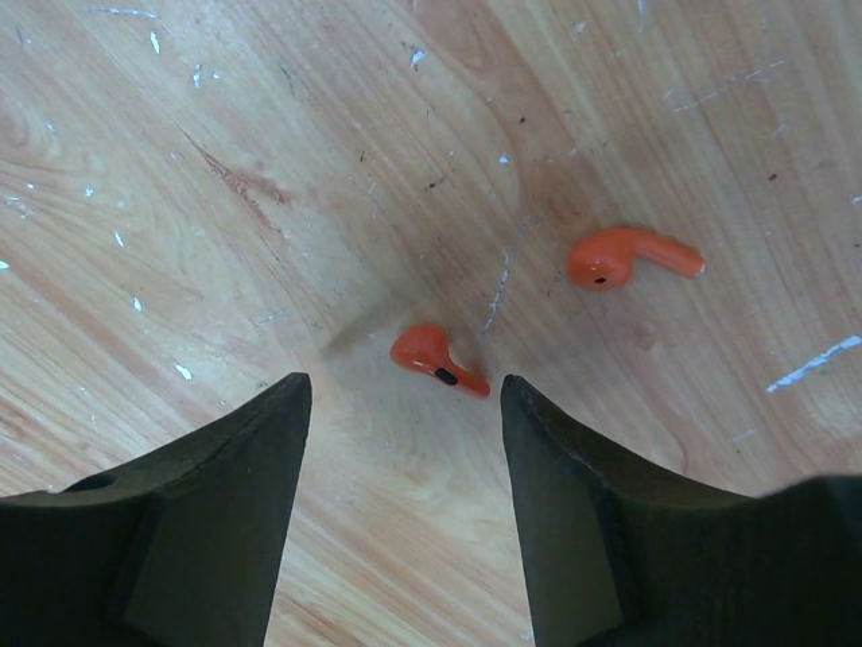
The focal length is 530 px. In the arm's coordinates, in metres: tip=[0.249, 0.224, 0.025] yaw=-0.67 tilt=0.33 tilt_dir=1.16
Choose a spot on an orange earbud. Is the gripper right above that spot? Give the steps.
Orange earbud: pixel (602, 256)
Spot straight below the gripper: (409, 365)
Gap right in the image ~ 0.048 m
Gap up in the image ~ 0.043 m
Image right, in the arm's axes = (cos(yaw), sin(yaw)) = (cos(-0.67), sin(-0.67)) = (0.784, -0.621)
Image up, in the arm's axes = (-sin(yaw), cos(yaw)) = (0.621, 0.784)
Move = gap right * image right + gap up * image up = 0.048 * (0.784, -0.621) + 0.043 * (0.621, 0.784) = (0.064, 0.004) m
Target = tip + move = (0.249, 0.224) + (0.064, 0.004) = (0.313, 0.228) m
Length of the move = sqrt(0.064**2 + 0.004**2) = 0.064 m
Lined up (within 0.02 m)? 0.064 >= 0.02, so no
